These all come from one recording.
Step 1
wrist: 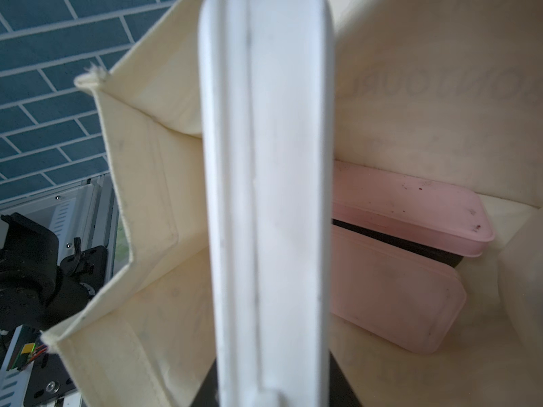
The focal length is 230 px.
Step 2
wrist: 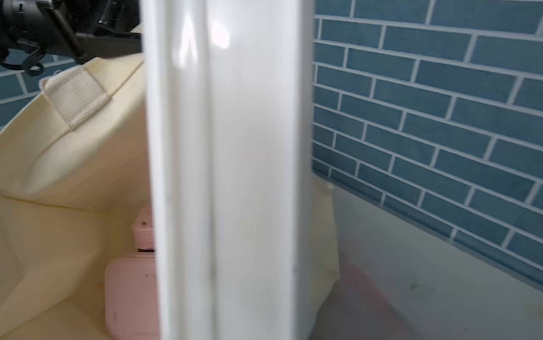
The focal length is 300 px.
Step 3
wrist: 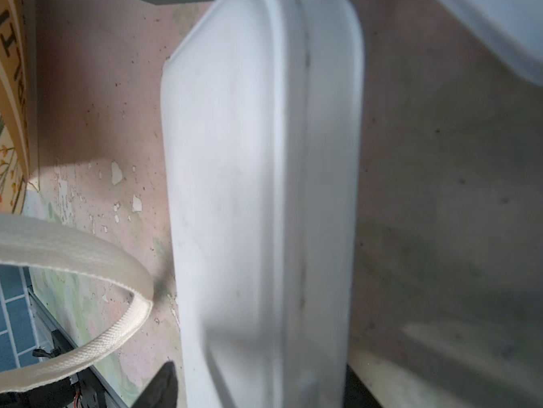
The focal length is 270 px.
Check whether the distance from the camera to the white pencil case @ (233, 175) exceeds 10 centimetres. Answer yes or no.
No.
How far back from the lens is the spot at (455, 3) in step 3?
7.5 centimetres.
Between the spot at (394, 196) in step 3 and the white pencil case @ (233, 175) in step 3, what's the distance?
5.3 centimetres.
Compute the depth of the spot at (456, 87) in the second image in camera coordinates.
47.8 centimetres.
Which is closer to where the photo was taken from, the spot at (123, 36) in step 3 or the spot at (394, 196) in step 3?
The spot at (394, 196) in step 3.
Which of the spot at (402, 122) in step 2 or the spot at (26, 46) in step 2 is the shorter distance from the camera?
The spot at (26, 46) in step 2.
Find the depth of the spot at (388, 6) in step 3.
8.4 centimetres.
